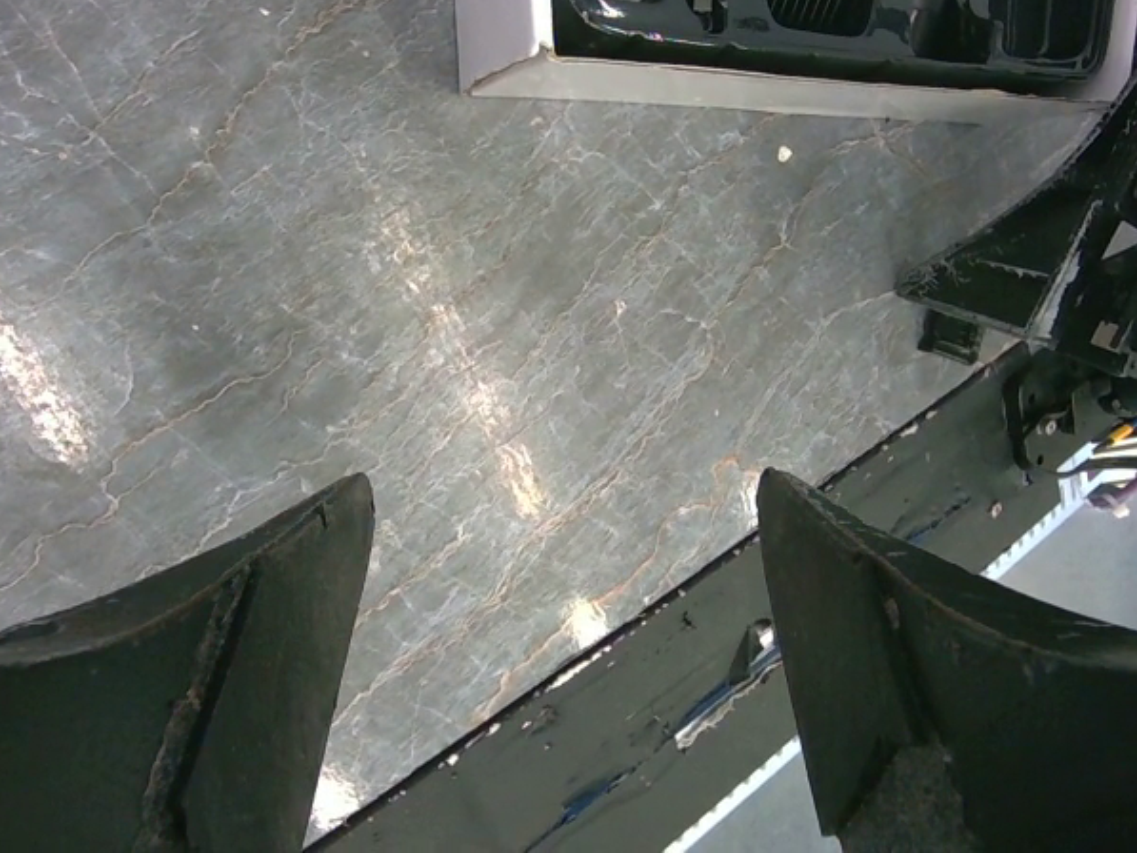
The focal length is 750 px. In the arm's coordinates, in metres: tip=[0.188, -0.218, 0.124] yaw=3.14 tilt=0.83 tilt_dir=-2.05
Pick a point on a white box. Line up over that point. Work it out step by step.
White box: at (505, 6)
Spot straight below the gripper: (411, 404)
Offset right in the image ≈ 0.018 m
Offset up in the image ≈ 0.113 m
Image right, in the arm's axes = (cos(yaw), sin(yaw)) = (cos(3.14), sin(3.14)) = (-1.000, 0.002)
Image up, in the arm's axes = (-sin(yaw), cos(yaw)) = (-0.002, -1.000)
Move = offset right · image right + offset up · image up = 0.018 · (-1.000, 0.002) + 0.113 · (-0.002, -1.000) = (-0.018, -0.113) m
Goal = tip + move = (0.188, -0.218) + (-0.018, -0.113) = (0.170, -0.331) m
Distance to move = √((-0.018)² + (-0.113)²) = 0.114 m
Lined up before the move (within 0.02 m)? 0.114 ≥ 0.02, so no
